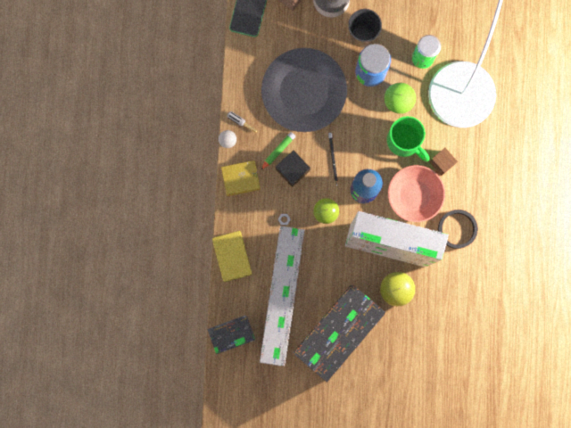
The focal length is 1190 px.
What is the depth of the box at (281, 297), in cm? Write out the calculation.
Real size ≈ 30.5 cm
Endpoints: (272, 364), (292, 227)
Apparent size = √((292 - 272)² + (364 - 227)²) = 138 px
Depth = focal length · real size / apparent size = 1190 · 30.5 / 138 = 263.0 cm
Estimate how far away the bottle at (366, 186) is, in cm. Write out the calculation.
Real size ≈ 6.3 cm
Endpoints: (353, 180), (378, 192)
Apparent size = √((378 - 353)² + (192 - 180)²) = 28 px
Depth = focal length · real size / apparent size = 1190 · 6.3 / 28 = 267.8 cm
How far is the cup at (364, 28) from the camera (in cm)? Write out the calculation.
Real size ≈ 8.8 cm
Endpoints: (364, 9), (364, 46)
Apparent size = 46 - 9 = 37 px
Depth = focal length · real size / apparent size = 1190 · 8.8 / 37 = 283.0 cm
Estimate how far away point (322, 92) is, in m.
2.87
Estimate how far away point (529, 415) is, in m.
2.80
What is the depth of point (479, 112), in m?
2.85
